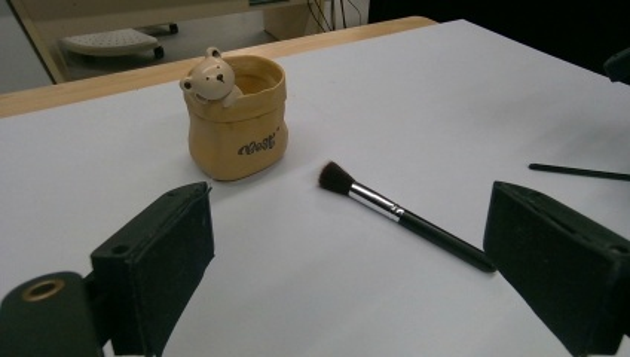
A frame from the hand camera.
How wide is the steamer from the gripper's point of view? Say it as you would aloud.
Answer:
Can't see any steamer.
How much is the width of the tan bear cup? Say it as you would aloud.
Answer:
Seven centimetres.
